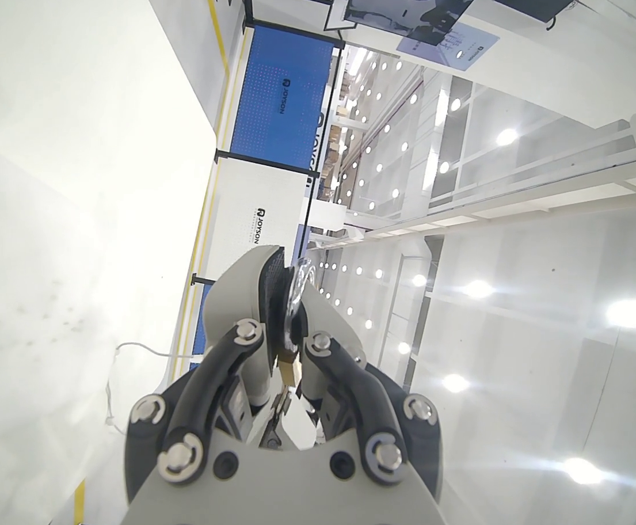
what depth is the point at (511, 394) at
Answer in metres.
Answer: 5.89
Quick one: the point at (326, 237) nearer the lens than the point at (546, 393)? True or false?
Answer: False.
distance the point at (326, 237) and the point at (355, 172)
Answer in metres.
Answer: 2.32
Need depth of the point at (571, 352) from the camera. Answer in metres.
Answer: 5.17
